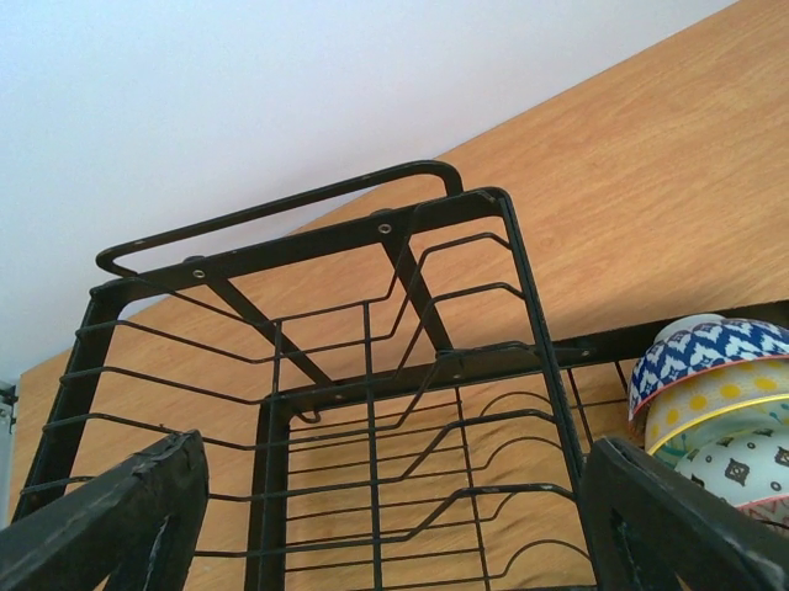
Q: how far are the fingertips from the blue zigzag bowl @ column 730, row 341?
About 25.3 centimetres from the blue zigzag bowl @ column 730, row 341.
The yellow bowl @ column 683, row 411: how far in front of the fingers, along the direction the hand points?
That'd be 13.9 centimetres.
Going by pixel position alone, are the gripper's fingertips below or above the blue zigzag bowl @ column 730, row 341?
In the image, the gripper's fingertips are below the blue zigzag bowl @ column 730, row 341.
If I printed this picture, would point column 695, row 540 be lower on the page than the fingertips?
Yes.
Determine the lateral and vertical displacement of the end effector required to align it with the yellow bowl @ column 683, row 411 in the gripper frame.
To line the gripper up with the yellow bowl @ column 683, row 411 in its own frame, it should move 15.8 centimetres right and 10.2 centimetres down.
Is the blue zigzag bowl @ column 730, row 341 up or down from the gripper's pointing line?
To aim directly at the blue zigzag bowl @ column 730, row 341, the end effector must shift, in its own frame, down.
